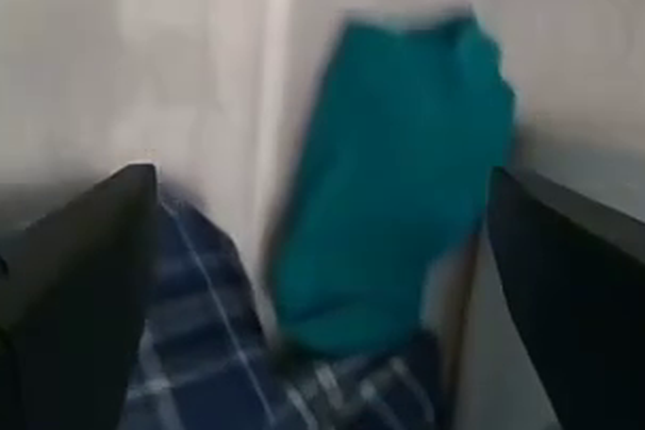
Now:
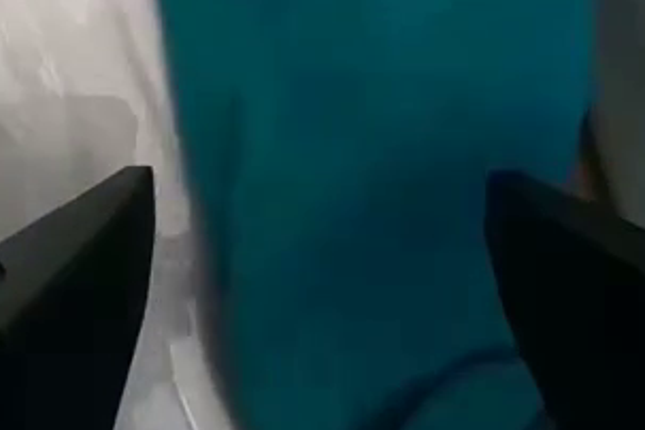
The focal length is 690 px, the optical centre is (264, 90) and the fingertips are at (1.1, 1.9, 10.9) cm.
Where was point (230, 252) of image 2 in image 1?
[300, 215]
